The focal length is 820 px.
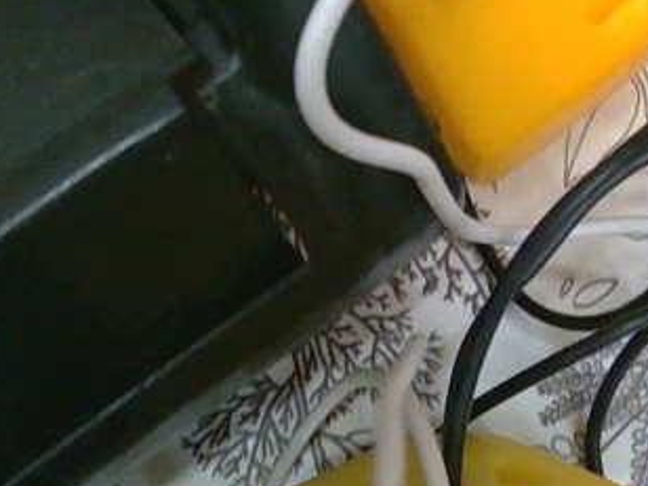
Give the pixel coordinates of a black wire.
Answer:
(463, 377)

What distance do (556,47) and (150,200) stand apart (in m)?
0.04

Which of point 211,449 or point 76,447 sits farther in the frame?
point 211,449

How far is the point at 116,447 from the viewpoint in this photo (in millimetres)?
76

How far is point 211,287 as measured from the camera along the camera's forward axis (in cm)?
7.1

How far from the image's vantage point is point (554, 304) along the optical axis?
0.10m

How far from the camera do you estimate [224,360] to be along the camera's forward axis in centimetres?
7.5

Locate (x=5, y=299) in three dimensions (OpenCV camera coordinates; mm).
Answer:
(-24, 4, 67)

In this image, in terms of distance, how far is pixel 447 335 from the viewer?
101 mm

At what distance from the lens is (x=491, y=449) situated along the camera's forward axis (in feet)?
0.28

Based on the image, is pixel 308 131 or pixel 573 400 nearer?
pixel 308 131

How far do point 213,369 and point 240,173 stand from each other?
0.062ft

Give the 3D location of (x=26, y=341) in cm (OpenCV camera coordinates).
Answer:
(-2.3, 0.8, 6.9)

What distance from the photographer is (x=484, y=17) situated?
0.07 meters

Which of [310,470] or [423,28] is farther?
[310,470]

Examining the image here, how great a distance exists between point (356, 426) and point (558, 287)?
3.0 centimetres

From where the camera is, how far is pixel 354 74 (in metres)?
0.06

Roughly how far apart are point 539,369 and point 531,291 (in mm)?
10
